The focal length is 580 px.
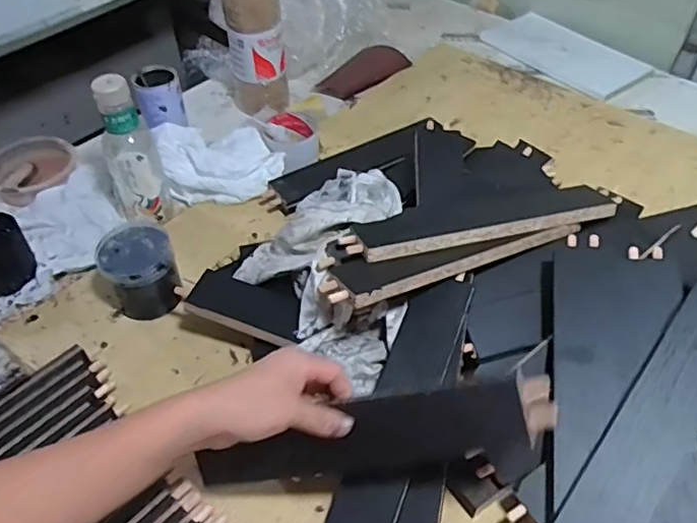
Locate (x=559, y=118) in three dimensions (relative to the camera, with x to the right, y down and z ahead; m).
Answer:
(0.338, -0.228, 0.952)

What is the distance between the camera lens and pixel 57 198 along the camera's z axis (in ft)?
2.689

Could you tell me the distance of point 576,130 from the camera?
93.2cm

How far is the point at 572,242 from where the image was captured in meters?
0.588

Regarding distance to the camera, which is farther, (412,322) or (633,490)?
(412,322)

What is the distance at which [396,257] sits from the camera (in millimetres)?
573

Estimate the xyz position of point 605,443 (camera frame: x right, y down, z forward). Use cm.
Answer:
(20.5, 14.5, 46.2)

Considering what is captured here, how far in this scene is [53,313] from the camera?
667mm

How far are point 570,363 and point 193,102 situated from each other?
76.0cm

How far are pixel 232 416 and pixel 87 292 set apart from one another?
0.370 m

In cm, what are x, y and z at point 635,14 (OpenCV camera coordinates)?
(52.5, -44.9, 109.6)

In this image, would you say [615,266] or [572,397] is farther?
[615,266]

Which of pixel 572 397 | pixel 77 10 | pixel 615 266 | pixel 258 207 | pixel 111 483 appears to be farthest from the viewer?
pixel 77 10

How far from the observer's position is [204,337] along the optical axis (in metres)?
0.658

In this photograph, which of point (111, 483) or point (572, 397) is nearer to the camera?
point (111, 483)

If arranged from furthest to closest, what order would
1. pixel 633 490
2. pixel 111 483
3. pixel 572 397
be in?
pixel 572 397
pixel 633 490
pixel 111 483

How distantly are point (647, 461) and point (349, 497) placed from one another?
246 millimetres

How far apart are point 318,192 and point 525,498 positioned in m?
0.412

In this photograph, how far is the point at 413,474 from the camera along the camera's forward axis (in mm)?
502

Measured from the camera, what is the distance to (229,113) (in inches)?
39.78

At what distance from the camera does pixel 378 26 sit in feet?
3.698

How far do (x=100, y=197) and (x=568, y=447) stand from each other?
69.8 centimetres

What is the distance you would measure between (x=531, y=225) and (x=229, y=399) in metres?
0.369
